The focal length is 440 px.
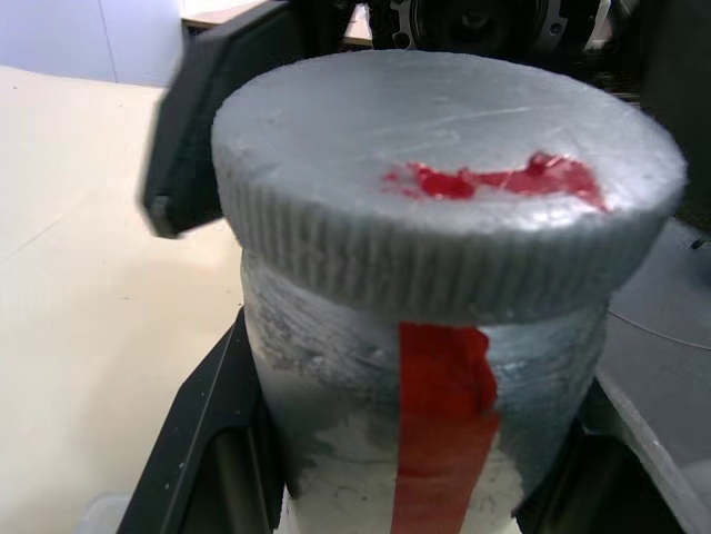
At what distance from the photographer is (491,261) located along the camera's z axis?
0.159 ft

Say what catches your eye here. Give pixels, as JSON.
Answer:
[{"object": "jar", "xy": [422, 402]}]

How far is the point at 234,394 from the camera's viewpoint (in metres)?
0.062

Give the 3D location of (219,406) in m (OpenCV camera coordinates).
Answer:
(-0.019, 0.019, 0.060)

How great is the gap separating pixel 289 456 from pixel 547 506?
3.9 cm

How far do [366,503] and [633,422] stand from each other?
0.039m

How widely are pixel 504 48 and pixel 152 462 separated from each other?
4.34 inches

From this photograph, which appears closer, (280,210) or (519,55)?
(280,210)

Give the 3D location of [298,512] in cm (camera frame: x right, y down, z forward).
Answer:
(-0.9, 4.0, 7.1)

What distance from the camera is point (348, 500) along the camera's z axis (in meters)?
0.061

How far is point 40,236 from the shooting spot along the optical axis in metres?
0.331

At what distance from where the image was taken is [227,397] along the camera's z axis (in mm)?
62

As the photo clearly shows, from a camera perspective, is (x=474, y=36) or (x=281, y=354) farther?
(x=474, y=36)

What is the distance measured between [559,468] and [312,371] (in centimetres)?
3.8

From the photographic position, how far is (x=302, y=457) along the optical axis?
0.203 feet

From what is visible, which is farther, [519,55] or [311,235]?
[519,55]

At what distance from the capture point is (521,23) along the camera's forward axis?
0.331 feet

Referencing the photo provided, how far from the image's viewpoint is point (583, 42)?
10.0 centimetres
